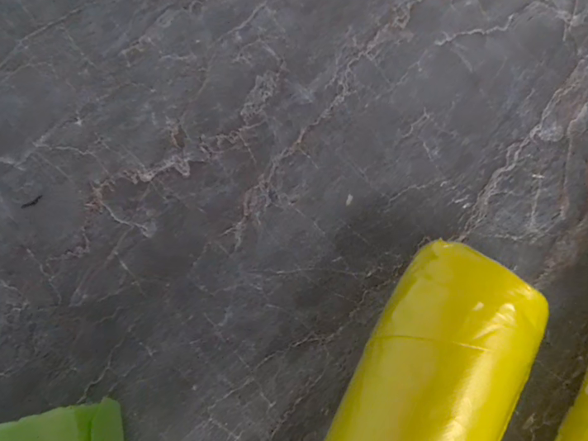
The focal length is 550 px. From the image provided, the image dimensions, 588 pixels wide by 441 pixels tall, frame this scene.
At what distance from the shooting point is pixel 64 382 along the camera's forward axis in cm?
20.6

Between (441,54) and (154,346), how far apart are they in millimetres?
154

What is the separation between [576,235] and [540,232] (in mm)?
15

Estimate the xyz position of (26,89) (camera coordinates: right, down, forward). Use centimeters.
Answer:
(-9.6, -4.3, 23.4)

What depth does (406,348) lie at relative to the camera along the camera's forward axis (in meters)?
0.160

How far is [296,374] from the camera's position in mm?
200

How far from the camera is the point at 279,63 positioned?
0.231 m

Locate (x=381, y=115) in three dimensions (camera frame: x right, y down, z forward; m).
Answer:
(0.036, -0.038, 0.223)

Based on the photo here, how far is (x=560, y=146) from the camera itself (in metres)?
0.215

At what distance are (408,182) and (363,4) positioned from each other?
0.233ft

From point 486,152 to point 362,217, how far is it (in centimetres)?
5.6

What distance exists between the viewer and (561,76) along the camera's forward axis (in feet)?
0.729

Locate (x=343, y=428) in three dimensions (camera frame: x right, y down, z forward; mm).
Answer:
(16, 60, 163)

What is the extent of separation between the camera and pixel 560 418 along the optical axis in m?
0.190

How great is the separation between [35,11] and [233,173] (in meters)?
0.096

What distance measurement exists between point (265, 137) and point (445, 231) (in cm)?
7.7

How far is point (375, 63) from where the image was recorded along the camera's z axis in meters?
0.229

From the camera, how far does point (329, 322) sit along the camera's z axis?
20.4cm
